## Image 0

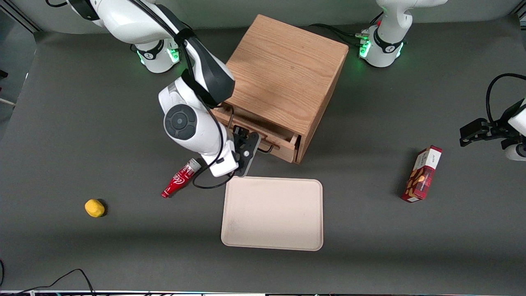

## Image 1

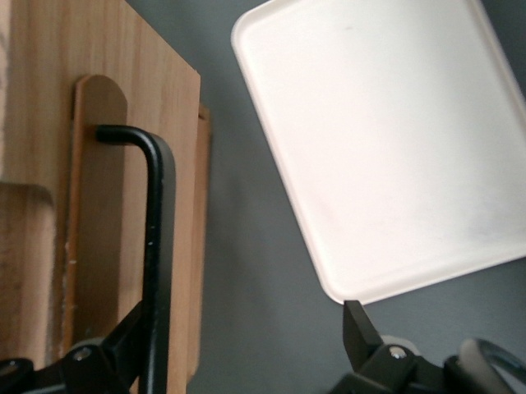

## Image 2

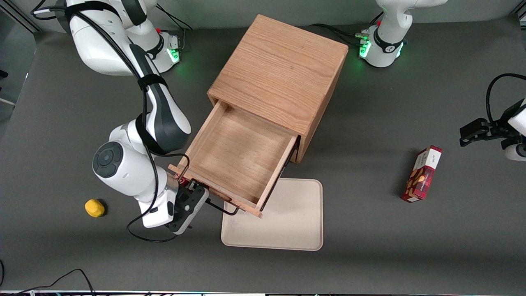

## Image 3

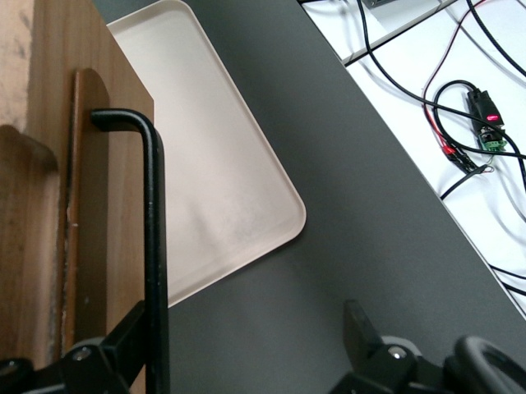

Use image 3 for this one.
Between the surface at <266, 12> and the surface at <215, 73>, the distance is 11.5 centimeters.
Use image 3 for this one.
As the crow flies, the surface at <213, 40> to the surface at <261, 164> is 18.9 centimeters.
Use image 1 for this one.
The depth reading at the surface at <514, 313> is 33.8 centimeters.
